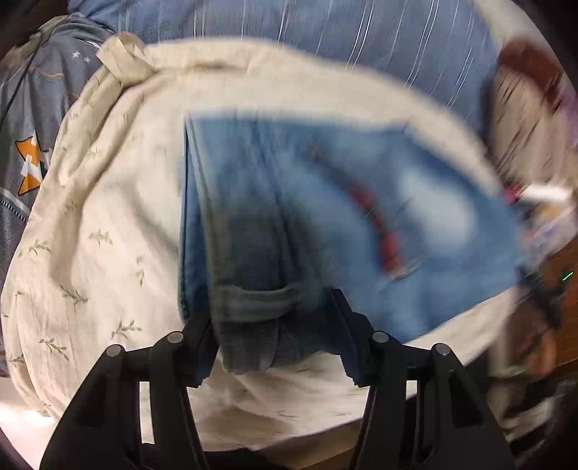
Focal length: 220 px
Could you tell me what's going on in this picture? Two dark gripper fingers reach in from the bottom towards a crumpled piece of blue fabric. It rests on a pale cloth with a small leafy print, and more fabric can be seen around the edges. Much of the right side is blurry.
Quick check: how far is the cream leaf-print cloth at pixel (101, 253) from the point at (167, 114)? I need it in millimetres. 173 mm.
Guess how far the cream leaf-print cloth at pixel (101, 253) is from the lens. I need it in millimetres. 133 mm.
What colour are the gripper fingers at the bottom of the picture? The gripper fingers are black.
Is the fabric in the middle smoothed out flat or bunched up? It is bunched up, with folds and creases.
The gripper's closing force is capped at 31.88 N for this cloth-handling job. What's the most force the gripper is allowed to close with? 31.88 N
